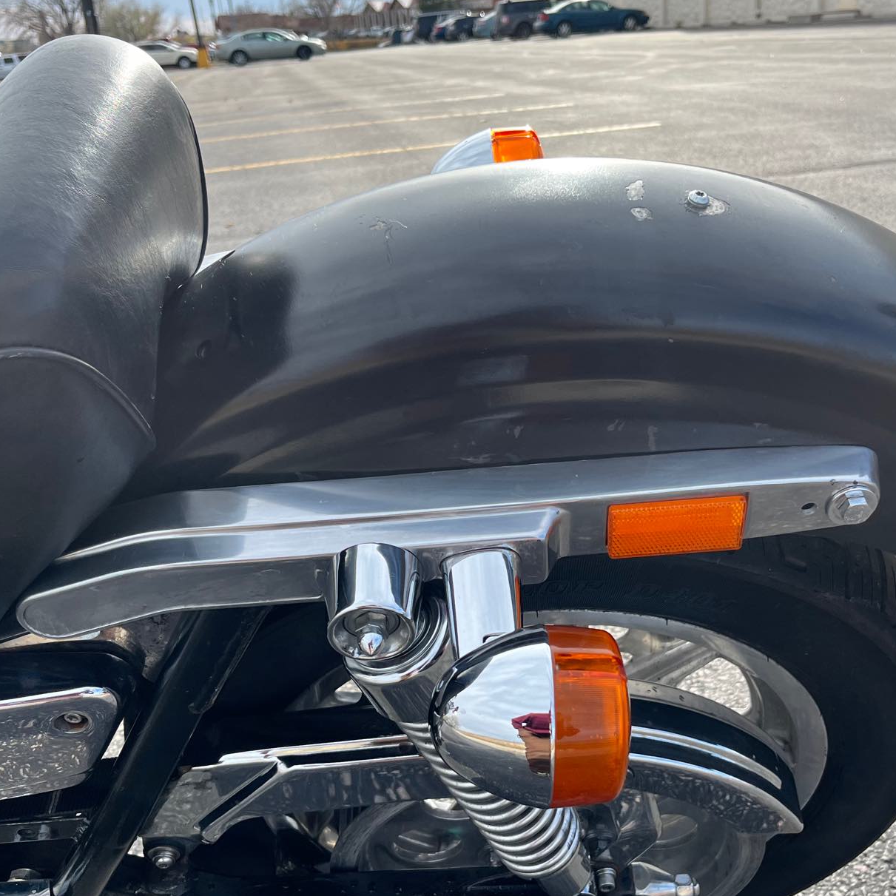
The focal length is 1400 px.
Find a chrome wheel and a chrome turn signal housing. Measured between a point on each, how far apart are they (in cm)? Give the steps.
Chrome wheel: pixel (634, 814), depth ≈ 110.4 cm
Chrome turn signal housing: pixel (539, 718), depth ≈ 72.6 cm
Difference in the image plane ≈ 16.5 cm
Depth difference = 110.4 - 72.6 = 37.8 cm
Distance = √(difference in the image plane² + depth difference²) = √(16.5² + 37.8²) = 41.2 cm
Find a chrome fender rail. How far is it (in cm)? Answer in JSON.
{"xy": [415, 517], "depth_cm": 83.1}
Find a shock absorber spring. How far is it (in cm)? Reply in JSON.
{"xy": [415, 674], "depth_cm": 80.3}
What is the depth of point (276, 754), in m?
0.97
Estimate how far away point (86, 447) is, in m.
0.78
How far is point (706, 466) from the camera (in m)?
0.85
